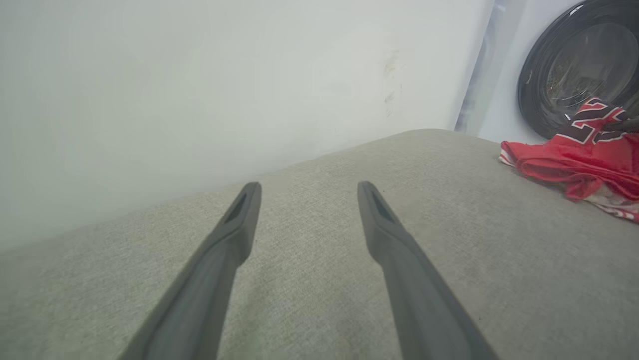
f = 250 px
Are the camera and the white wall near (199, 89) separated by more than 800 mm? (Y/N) N
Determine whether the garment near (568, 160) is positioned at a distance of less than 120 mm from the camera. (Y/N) N
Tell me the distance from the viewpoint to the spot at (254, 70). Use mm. approx. 444 mm
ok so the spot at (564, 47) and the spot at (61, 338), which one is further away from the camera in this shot the spot at (564, 47)
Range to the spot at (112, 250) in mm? approx. 192 mm
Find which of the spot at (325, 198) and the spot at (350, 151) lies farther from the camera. the spot at (350, 151)
